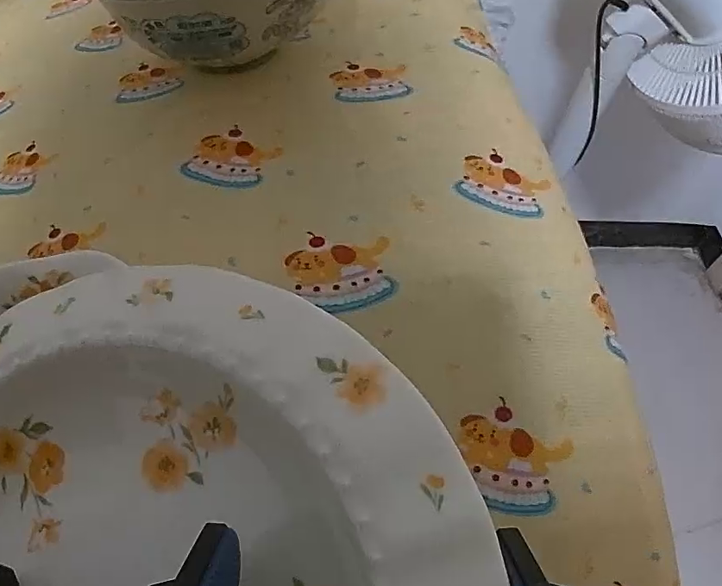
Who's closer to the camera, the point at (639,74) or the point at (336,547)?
the point at (336,547)
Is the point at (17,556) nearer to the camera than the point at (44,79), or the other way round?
the point at (17,556)
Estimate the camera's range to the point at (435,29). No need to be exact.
0.28 meters
